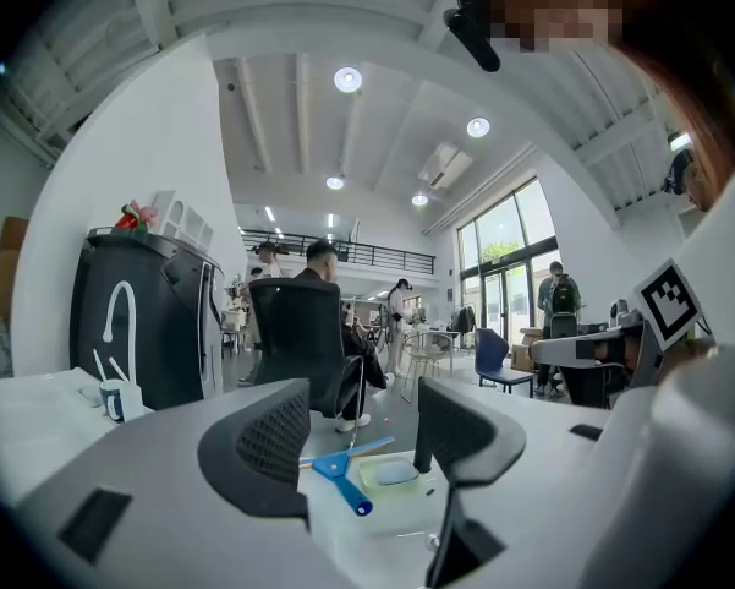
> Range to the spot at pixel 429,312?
7.06 m from the camera.
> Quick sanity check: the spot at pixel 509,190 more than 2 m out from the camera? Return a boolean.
true
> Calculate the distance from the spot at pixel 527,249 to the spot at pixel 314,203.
~6.86 m
